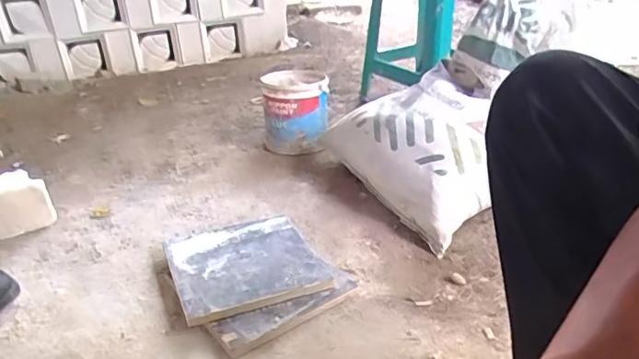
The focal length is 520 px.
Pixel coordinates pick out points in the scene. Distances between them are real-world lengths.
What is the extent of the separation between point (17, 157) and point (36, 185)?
376 millimetres

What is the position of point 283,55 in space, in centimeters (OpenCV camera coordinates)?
(-15.9, -54.1, 229.0)

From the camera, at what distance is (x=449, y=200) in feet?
3.268

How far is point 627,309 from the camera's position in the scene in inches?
12.90

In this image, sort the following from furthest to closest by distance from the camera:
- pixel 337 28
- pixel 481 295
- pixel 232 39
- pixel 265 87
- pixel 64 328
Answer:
pixel 337 28, pixel 232 39, pixel 265 87, pixel 481 295, pixel 64 328

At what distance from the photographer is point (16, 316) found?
2.699 ft

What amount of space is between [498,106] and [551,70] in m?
0.067

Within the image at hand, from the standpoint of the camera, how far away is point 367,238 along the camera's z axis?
1.040m

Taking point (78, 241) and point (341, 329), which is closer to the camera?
point (341, 329)

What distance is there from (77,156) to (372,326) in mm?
942

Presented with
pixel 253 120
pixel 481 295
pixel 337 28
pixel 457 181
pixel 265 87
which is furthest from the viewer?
pixel 337 28

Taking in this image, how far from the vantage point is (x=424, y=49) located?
196.5cm

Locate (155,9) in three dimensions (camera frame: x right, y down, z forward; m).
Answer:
(-0.616, -0.637, 1.965)

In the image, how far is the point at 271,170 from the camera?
52.37 inches

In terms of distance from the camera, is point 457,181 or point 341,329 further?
point 457,181

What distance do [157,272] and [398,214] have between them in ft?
1.555

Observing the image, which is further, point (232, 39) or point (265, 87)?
point (232, 39)

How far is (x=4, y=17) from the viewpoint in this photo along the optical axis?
1713mm

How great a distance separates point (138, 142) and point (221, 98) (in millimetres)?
427

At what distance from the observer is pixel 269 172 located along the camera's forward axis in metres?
1.318

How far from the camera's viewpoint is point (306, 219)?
1.094 metres

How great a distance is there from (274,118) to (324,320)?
0.649 m

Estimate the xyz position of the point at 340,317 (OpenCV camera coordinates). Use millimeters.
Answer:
(33, 222, 845)
